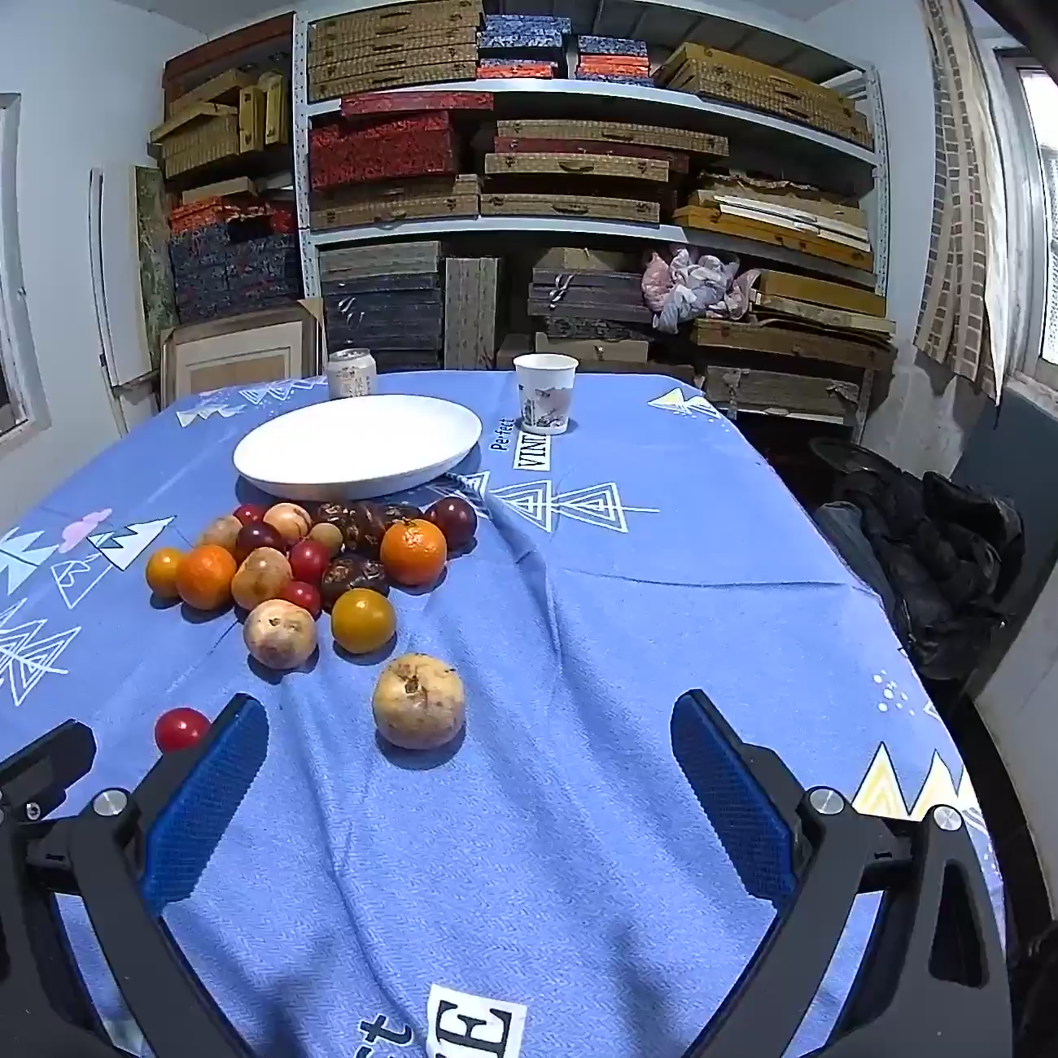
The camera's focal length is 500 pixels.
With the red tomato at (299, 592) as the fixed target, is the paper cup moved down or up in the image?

down

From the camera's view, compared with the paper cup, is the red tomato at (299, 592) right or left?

left

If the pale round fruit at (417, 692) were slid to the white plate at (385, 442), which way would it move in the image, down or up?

up

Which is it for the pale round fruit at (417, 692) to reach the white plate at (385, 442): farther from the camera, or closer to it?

farther

